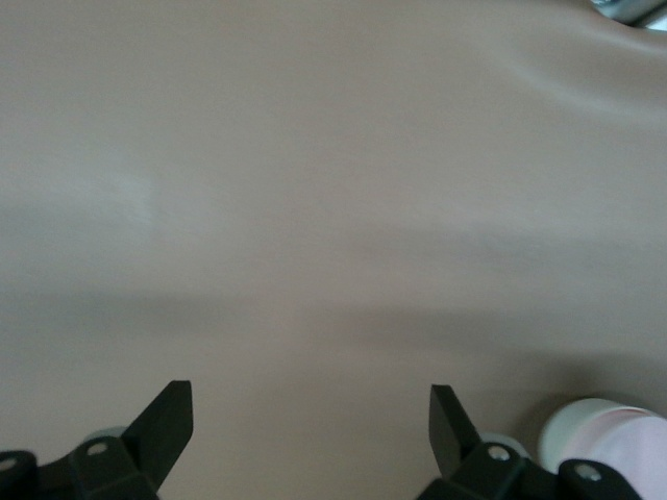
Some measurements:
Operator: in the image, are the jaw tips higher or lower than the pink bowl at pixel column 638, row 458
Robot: Higher
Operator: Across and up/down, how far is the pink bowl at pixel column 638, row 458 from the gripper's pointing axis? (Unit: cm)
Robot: 26.7 cm to the right, 12.7 cm down
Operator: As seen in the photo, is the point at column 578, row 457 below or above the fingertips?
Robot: Below
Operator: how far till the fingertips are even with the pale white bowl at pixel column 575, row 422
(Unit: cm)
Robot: Approx. 19.1 cm
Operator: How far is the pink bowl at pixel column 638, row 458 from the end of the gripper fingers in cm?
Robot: Approx. 34.1 cm
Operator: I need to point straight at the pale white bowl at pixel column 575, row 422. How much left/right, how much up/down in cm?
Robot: 22.7 cm to the right, 10.7 cm down
